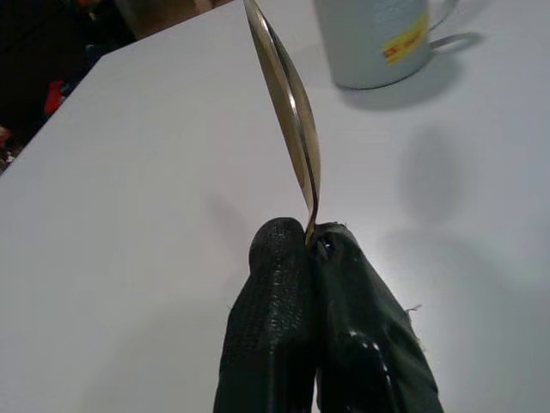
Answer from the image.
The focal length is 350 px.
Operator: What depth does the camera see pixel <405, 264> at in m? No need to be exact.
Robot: 0.16
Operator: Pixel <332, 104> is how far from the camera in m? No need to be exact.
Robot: 0.27
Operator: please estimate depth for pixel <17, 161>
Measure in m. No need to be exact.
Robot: 0.42
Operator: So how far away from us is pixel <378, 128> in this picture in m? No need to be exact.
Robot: 0.23
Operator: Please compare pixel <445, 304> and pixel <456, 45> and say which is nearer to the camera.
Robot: pixel <445, 304>
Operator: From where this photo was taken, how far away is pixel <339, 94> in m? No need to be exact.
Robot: 0.27
